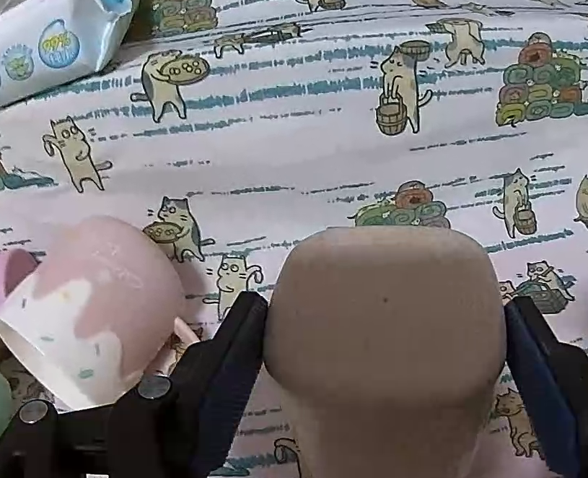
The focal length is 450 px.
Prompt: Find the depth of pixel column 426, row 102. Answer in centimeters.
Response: Looks like 24.4 centimeters.

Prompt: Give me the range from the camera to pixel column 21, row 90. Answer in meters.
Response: About 0.212 meters from the camera.

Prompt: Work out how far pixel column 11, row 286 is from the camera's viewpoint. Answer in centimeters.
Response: It's about 24.7 centimeters away.

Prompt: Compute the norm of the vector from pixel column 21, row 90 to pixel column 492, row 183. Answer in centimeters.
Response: Best guess: 31.5 centimeters.

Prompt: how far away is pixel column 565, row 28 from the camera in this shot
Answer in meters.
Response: Its depth is about 0.222 meters.

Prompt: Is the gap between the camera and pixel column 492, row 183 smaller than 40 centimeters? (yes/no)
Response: Yes

